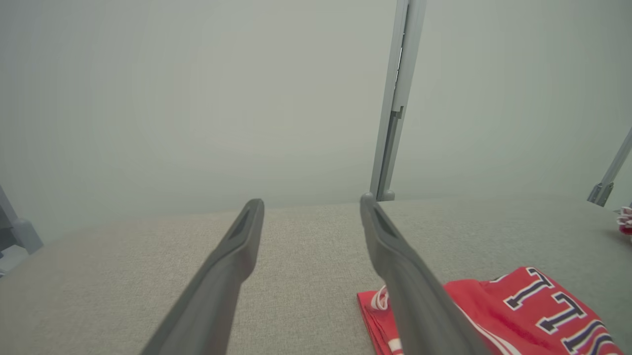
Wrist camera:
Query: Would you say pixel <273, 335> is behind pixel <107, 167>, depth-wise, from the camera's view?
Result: No
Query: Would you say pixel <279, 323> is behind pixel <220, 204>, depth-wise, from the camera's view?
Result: No
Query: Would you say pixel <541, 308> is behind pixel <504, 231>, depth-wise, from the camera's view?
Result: No
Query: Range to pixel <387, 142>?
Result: Estimated at 725 mm.
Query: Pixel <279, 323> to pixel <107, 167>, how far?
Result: Around 623 mm.
